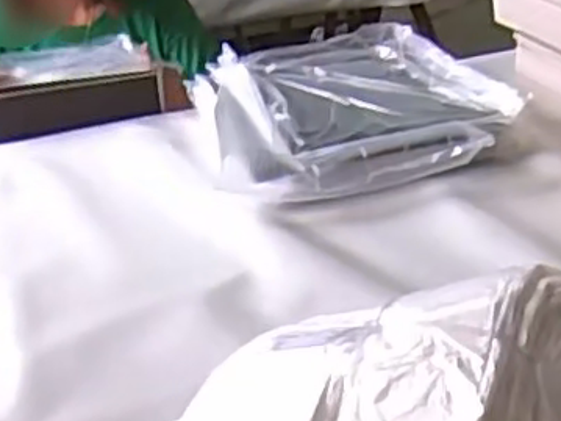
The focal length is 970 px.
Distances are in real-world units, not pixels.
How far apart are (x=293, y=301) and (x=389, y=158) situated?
0.682ft

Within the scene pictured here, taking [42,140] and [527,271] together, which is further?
[42,140]

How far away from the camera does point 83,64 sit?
55.28 inches

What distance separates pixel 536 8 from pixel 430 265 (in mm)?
513

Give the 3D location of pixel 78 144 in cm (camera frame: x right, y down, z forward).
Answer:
(-26.1, -8.5, 126.2)

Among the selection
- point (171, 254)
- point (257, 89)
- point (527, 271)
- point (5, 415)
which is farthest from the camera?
point (257, 89)

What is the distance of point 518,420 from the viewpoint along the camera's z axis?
0.582 metres

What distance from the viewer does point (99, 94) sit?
1.317 metres

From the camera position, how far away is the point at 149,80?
4.313 ft

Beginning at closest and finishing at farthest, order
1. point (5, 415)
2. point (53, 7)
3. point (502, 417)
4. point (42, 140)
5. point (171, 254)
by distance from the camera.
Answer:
point (502, 417) → point (5, 415) → point (171, 254) → point (42, 140) → point (53, 7)

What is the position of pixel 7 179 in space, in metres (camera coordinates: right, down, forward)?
(-0.327, -0.037, 1.169)

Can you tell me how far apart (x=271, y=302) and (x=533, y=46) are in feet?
2.000

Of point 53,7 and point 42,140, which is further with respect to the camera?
point 53,7

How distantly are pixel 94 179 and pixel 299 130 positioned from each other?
268mm

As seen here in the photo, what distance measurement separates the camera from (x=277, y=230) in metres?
0.994

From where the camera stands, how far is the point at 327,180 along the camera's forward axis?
994 millimetres

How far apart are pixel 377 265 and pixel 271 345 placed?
242 millimetres

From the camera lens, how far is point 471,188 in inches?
40.01

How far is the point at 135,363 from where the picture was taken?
82.0cm

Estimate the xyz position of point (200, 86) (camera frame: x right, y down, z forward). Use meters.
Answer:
(-0.107, -0.166, 1.304)

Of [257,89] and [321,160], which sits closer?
[321,160]

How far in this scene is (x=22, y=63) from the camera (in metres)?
1.388

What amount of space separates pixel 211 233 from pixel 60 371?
0.246 m
